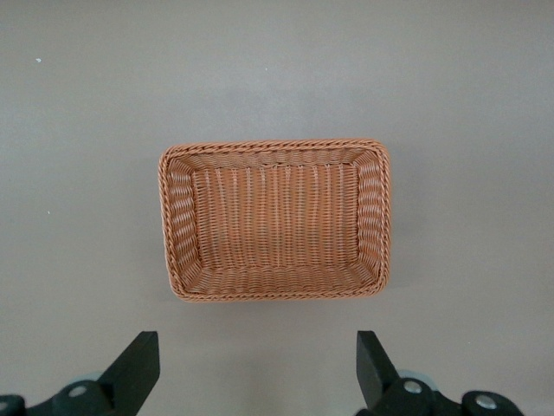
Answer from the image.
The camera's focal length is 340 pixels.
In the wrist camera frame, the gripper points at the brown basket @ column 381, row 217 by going up.
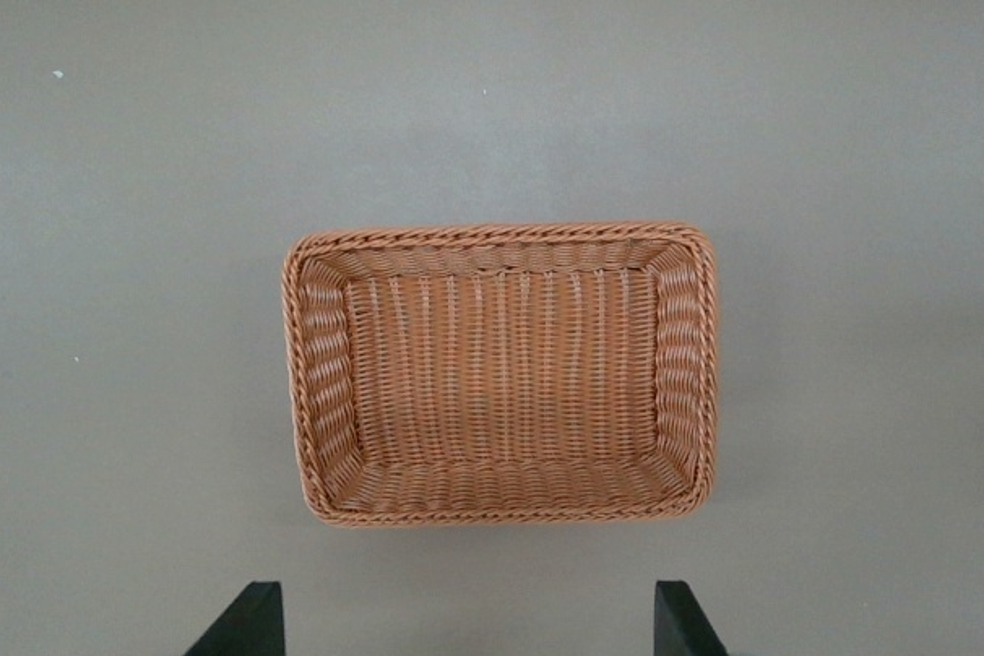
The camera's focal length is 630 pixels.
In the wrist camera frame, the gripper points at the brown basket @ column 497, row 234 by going up.
